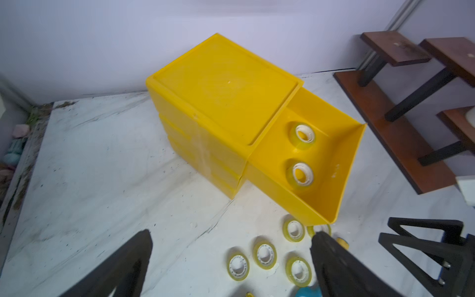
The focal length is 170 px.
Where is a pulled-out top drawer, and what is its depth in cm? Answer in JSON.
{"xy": [333, 154], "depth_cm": 31.6}
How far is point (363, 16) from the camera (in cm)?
53.6
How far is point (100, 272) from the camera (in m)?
0.064
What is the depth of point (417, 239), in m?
0.218
